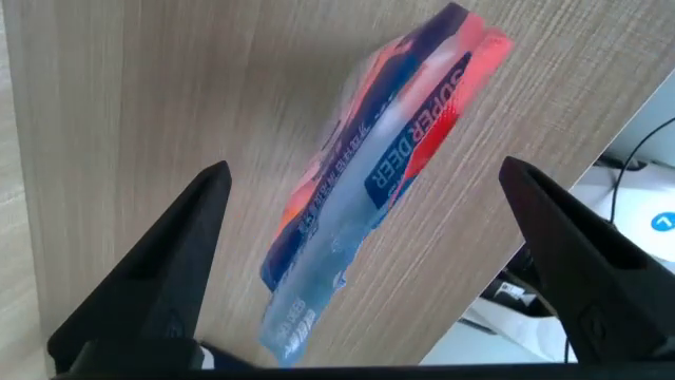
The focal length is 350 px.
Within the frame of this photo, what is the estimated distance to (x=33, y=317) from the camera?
0.488m

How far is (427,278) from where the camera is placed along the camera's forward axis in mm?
306

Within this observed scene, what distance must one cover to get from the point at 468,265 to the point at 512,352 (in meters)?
1.044

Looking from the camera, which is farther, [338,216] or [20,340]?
[20,340]

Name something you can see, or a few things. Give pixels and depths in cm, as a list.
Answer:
- pouch [369,190]: 10.4 cm

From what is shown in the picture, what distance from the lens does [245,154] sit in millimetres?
299

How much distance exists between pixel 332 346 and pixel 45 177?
36.3 cm

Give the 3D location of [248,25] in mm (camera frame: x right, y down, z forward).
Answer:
(-65, -120, 253)

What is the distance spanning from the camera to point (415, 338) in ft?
1.109

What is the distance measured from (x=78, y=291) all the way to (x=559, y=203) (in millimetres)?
548

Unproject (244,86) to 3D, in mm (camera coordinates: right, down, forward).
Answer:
(-74, -82, 274)

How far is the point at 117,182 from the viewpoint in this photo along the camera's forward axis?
352mm

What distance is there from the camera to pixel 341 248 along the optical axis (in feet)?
0.371

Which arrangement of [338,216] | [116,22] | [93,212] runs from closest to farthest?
[338,216] < [116,22] < [93,212]

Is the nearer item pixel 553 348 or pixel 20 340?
pixel 20 340

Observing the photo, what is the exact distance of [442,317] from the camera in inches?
12.59

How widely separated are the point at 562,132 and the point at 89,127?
15.95 inches

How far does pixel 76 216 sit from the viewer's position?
390mm
